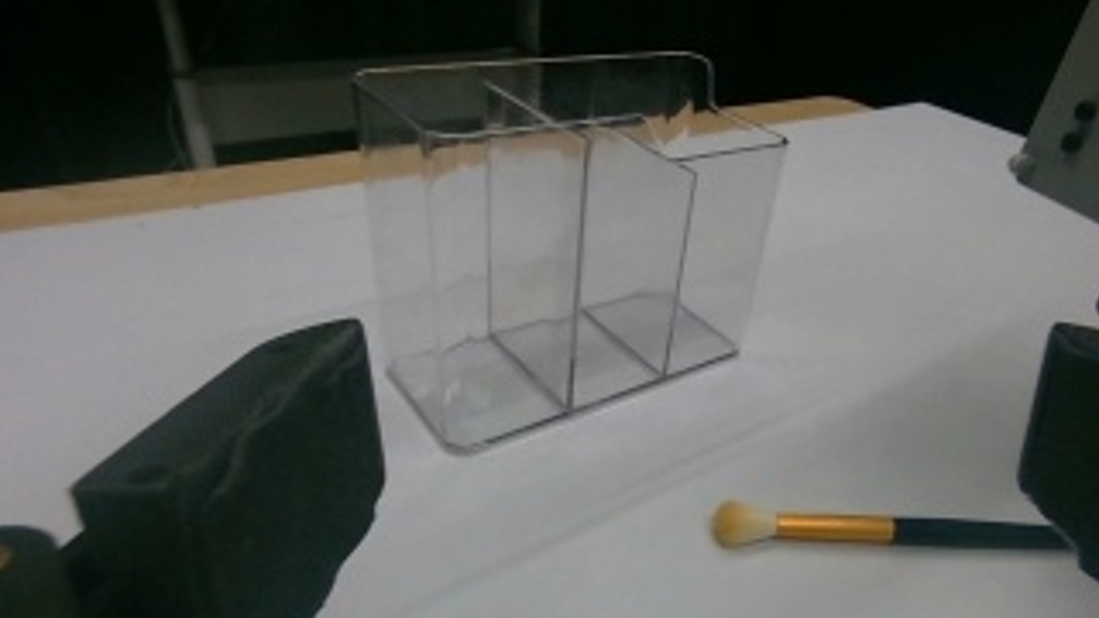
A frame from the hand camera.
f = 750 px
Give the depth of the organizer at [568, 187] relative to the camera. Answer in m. ~0.204 meters
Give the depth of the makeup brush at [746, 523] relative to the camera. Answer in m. ~0.216 meters
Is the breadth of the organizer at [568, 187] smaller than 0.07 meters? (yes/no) No
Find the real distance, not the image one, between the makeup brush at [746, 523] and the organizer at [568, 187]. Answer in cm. ~10.7 centimeters
